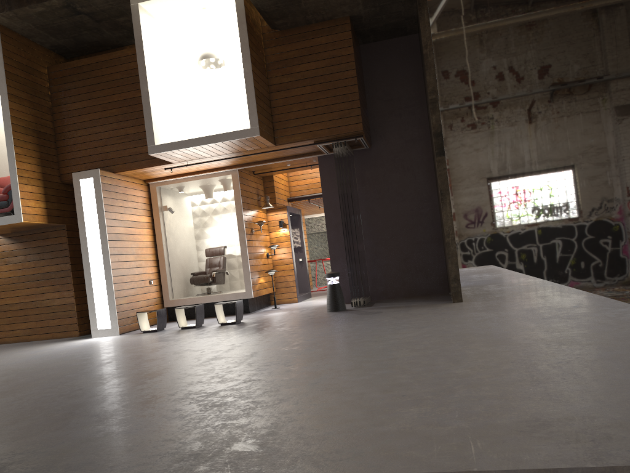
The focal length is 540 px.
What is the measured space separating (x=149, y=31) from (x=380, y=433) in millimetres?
9013

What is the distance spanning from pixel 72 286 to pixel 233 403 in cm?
817

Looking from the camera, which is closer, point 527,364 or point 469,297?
point 527,364

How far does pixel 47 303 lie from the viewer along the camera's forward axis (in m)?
10.9

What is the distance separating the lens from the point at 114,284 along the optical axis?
396 inches

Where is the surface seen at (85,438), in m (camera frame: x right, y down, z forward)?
(-1.41, 1.07, 3.34)

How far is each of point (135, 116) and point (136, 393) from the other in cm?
726

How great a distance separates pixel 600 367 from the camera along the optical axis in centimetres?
355

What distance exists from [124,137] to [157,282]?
3083 mm

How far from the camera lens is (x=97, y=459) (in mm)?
2913

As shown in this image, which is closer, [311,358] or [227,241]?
[311,358]

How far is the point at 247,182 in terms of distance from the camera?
11796 mm

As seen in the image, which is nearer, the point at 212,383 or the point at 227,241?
the point at 212,383

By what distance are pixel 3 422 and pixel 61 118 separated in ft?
26.9

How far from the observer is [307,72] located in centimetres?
964

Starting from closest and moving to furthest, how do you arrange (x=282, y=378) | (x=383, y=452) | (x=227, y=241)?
(x=383, y=452)
(x=282, y=378)
(x=227, y=241)

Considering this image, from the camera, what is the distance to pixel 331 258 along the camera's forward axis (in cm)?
1107

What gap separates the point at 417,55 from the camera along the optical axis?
1060cm

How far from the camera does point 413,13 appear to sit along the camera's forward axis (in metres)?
9.69

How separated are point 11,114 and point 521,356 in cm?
947

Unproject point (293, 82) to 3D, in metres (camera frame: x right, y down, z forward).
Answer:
(-0.38, -3.22, 9.69)

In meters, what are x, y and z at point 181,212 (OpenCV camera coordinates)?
(-3.12, -1.19, 12.72)

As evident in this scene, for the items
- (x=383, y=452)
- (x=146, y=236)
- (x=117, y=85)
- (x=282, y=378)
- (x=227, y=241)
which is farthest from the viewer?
(x=227, y=241)
